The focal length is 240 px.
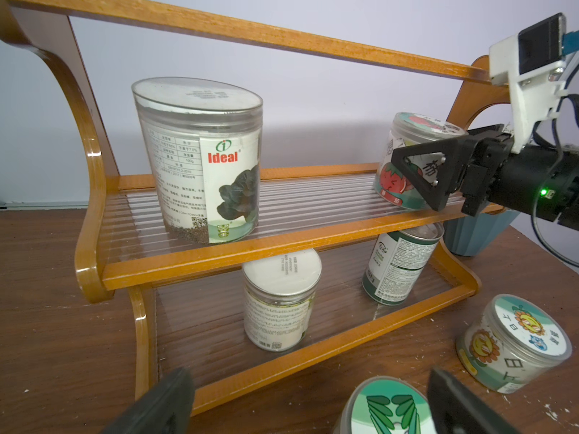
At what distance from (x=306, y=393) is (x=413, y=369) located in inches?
5.61

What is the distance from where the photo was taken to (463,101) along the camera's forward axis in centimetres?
38.2

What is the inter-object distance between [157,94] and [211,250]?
104mm

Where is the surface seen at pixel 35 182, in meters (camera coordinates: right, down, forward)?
(-0.444, -0.056, 0.467)

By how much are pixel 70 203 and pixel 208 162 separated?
1.562 feet

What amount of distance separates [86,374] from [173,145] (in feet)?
0.863

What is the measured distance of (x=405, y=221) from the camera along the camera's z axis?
0.876 feet

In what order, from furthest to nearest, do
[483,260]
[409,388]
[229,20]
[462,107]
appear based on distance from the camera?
[483,260], [462,107], [409,388], [229,20]

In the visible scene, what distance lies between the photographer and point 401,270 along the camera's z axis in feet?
1.044

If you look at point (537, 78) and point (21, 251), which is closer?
point (537, 78)

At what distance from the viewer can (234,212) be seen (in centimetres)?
19.7

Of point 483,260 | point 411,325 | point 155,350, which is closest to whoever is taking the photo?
point 155,350

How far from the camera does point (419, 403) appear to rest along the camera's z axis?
18.3 centimetres

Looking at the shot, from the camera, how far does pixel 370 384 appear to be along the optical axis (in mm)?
195

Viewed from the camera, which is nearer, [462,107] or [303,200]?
[303,200]

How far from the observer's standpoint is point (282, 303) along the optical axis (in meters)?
0.235

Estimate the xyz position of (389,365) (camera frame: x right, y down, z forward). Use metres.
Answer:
(0.129, 0.179, 0.293)

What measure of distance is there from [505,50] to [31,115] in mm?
621

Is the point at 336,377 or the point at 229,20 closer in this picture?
the point at 229,20

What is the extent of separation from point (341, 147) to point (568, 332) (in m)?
0.522

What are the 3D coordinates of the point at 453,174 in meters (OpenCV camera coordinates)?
(0.149, -0.036, 0.213)

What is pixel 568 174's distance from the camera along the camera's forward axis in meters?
0.185

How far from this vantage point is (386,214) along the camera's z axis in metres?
0.285
